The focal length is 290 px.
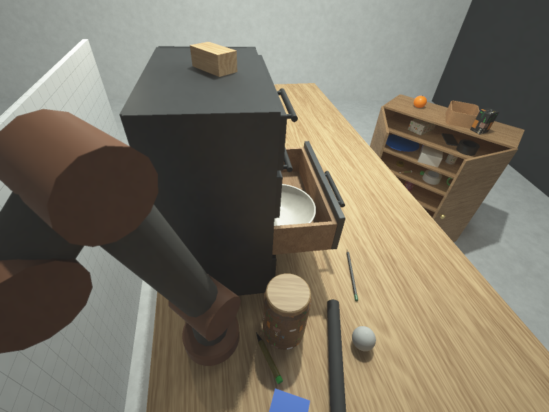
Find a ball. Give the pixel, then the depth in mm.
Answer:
[364,338], 529 mm

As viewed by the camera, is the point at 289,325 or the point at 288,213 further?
the point at 288,213

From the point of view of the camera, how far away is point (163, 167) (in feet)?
1.293

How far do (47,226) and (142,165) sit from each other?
7.6 centimetres

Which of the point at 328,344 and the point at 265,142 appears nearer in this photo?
the point at 265,142

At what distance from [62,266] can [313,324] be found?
0.475 metres

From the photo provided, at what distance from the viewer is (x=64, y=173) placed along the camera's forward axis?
175 mm

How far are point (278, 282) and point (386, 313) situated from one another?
268mm

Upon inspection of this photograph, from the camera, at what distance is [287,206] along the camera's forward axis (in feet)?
2.198

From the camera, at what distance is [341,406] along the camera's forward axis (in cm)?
46.1

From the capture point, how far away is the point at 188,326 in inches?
21.13

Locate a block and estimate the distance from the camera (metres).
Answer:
[214,58], 0.442 metres

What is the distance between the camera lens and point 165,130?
361 mm

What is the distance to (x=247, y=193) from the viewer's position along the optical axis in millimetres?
446

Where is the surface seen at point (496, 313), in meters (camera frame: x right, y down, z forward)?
(0.469, 0.227, 0.622)

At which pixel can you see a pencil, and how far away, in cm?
[352, 276], 66.8 cm

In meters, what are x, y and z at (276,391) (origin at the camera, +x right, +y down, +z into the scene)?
(0.004, 0.281, 0.448)

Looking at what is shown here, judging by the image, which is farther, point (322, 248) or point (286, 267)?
point (286, 267)

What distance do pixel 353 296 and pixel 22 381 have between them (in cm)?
77.7

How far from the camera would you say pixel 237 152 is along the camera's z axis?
396mm

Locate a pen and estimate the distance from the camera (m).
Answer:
(269, 360), 0.523 m
